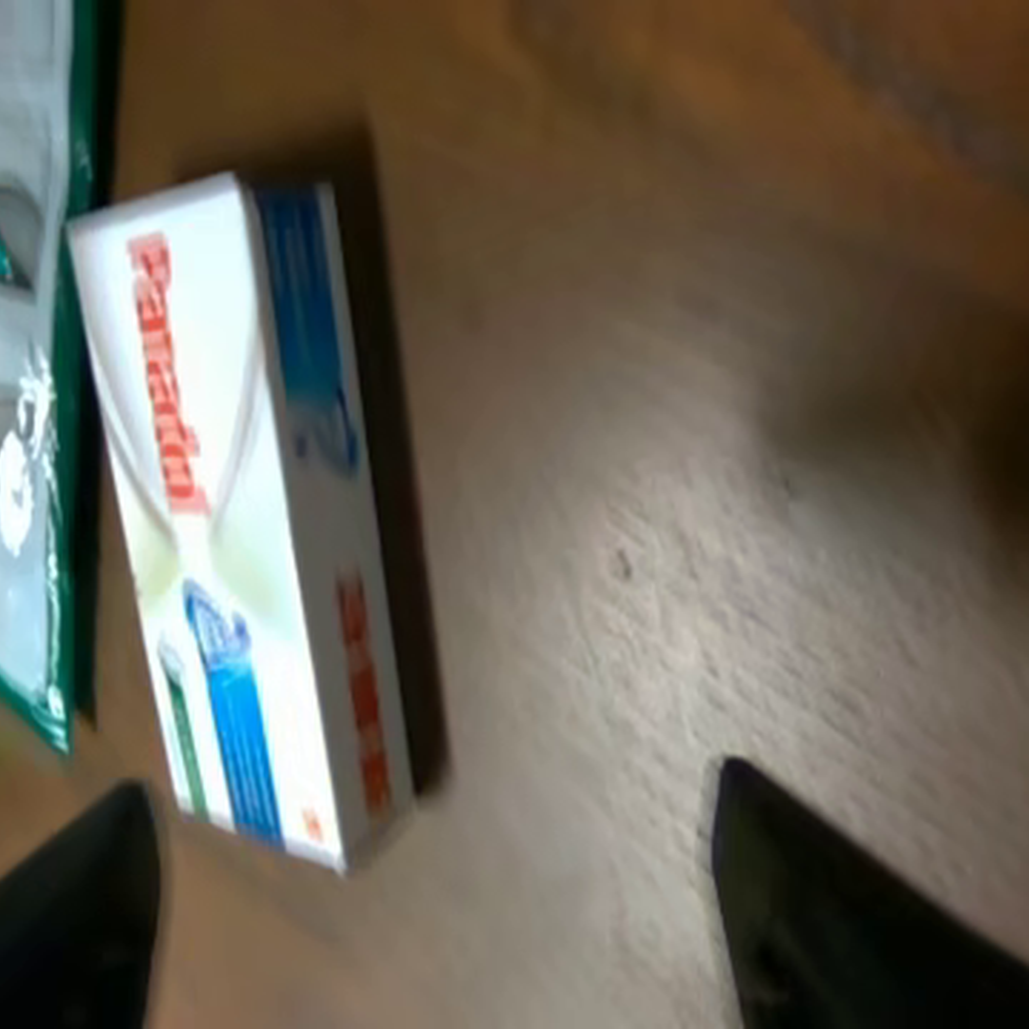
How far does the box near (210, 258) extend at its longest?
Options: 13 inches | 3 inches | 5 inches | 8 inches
5 inches

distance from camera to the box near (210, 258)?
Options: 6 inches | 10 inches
6 inches

